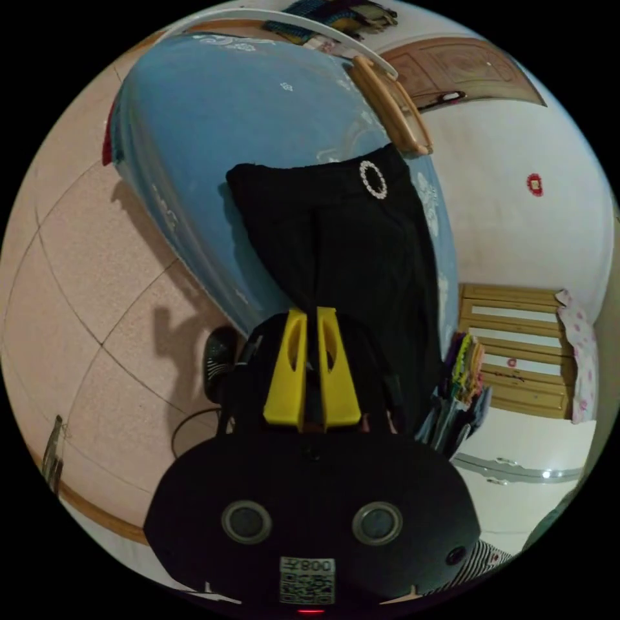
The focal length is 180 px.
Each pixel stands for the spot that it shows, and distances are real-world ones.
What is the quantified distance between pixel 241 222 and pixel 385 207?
0.25 meters

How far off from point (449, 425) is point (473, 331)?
175.9cm

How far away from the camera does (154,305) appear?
492mm

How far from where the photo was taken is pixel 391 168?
0.885 ft

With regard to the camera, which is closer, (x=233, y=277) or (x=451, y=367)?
(x=233, y=277)

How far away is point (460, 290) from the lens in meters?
2.27

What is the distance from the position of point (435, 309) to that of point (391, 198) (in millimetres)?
462

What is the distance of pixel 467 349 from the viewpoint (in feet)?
2.93

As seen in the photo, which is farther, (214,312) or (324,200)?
(214,312)

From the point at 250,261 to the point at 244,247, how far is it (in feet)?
0.06

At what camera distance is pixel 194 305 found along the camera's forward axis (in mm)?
590

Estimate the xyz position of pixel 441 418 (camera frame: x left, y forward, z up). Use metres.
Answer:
(-0.708, 0.741, -0.563)

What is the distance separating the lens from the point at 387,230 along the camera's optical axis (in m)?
0.26

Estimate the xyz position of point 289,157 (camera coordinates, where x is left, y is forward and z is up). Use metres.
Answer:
(0.027, 0.174, 0.194)

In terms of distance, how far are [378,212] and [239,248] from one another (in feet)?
0.72

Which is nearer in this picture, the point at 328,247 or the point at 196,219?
the point at 196,219

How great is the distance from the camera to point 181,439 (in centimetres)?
54.8

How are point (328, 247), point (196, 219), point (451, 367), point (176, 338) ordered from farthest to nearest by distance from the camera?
point (451, 367) > point (176, 338) > point (328, 247) > point (196, 219)

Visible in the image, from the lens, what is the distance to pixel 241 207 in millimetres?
141

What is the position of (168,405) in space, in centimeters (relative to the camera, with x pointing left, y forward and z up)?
(56.3, 53.0, -35.4)

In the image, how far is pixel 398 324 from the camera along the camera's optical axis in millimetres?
345

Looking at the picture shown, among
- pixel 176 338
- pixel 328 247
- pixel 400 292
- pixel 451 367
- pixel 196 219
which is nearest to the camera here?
pixel 196 219

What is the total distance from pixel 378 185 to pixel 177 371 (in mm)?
819
